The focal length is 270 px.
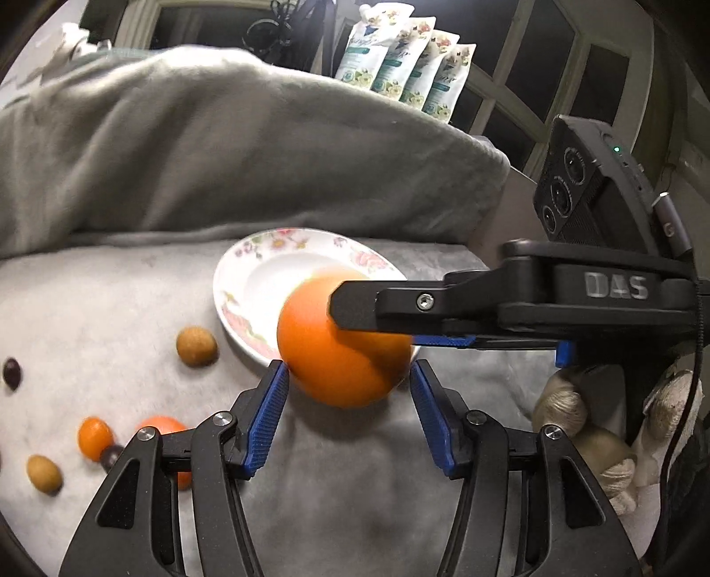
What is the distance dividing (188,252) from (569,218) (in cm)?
31.6

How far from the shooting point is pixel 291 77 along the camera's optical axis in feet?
0.665

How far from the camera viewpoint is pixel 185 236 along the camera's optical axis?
0.857ft

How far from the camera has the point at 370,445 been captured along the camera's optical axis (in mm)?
160

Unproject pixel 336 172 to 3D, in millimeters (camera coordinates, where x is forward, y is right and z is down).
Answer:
(297, -15, -143)

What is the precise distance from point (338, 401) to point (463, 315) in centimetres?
7.1

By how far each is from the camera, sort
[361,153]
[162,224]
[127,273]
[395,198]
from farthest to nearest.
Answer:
[395,198] → [361,153] → [162,224] → [127,273]

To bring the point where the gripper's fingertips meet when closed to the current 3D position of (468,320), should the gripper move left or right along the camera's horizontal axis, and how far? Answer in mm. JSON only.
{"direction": "right", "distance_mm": 33}

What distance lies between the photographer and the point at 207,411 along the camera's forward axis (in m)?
0.146

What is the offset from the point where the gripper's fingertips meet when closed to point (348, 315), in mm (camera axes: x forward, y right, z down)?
(-31, 0, -27)

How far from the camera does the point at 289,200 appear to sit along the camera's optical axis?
30.1 centimetres

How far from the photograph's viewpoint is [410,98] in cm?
42.9

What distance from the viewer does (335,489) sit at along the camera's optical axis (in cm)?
13.1

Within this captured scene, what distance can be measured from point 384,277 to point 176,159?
0.250 m

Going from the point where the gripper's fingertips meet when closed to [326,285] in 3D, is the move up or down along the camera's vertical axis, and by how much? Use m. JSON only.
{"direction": "up", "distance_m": 0.039}

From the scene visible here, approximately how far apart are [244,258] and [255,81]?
6.86 inches

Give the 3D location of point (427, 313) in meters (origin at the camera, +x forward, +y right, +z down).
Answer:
(0.079, 0.023, 0.005)

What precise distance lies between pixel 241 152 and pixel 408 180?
0.221m

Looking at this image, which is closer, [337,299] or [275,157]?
[337,299]

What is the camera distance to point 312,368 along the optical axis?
108mm

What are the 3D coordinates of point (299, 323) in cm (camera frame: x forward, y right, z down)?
(11.1, -2.1, 1.2)

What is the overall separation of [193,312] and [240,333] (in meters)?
0.067

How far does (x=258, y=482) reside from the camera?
0.402ft

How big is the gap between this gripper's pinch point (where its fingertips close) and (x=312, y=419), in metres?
0.064

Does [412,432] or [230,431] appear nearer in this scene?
[230,431]

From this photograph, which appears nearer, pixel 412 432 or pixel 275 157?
pixel 412 432

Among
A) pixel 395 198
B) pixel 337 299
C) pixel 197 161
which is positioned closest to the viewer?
pixel 337 299
